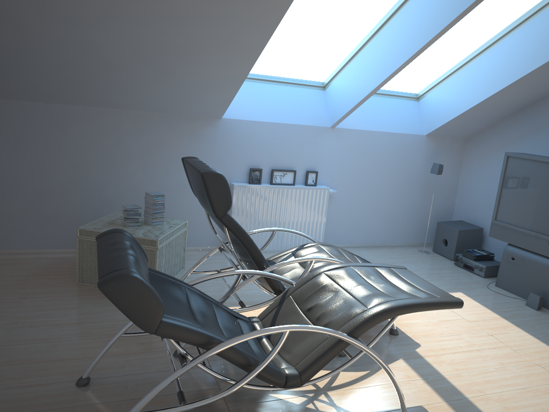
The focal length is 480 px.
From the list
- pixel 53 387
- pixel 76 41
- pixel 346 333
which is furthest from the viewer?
pixel 76 41

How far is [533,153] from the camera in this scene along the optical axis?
544cm

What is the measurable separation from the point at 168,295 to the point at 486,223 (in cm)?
483

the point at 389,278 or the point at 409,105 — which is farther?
the point at 409,105

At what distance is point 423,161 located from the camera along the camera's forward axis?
6.24 m

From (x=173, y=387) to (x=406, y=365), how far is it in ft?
5.31

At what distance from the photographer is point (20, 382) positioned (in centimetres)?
274

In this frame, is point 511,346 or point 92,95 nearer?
point 511,346

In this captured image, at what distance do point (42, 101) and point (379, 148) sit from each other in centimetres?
381

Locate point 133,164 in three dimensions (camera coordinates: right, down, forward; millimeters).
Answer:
(-1465, -433, 4950)

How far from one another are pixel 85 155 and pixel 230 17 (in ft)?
7.21

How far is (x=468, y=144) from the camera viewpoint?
6385 millimetres

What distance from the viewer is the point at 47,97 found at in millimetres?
4432

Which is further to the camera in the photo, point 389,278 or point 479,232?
point 479,232

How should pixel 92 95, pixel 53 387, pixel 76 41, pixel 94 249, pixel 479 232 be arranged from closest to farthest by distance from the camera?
pixel 53 387
pixel 76 41
pixel 94 249
pixel 92 95
pixel 479 232

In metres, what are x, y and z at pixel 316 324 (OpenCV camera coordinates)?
(0.24, 0.68, 2.71)

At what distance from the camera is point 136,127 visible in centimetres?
488

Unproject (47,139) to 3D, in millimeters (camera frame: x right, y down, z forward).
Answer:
(-2197, -647, 4611)

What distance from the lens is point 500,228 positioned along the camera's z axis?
5.19 m

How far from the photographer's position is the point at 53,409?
2541 millimetres

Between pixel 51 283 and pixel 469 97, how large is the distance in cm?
478

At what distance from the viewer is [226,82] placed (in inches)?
175

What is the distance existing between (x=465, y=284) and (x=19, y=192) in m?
4.70
